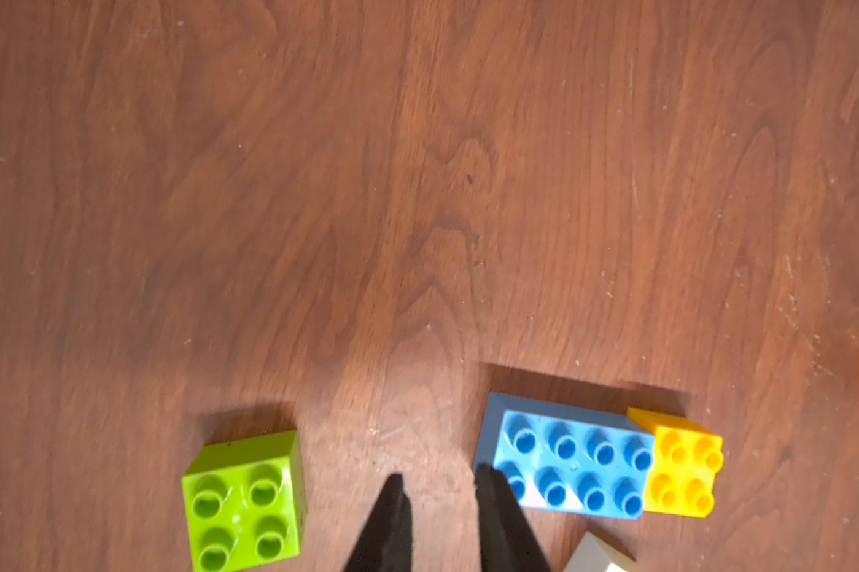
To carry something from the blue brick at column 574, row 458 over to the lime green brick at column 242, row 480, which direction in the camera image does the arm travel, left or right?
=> left
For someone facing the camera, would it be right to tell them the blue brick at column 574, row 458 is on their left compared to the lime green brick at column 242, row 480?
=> yes
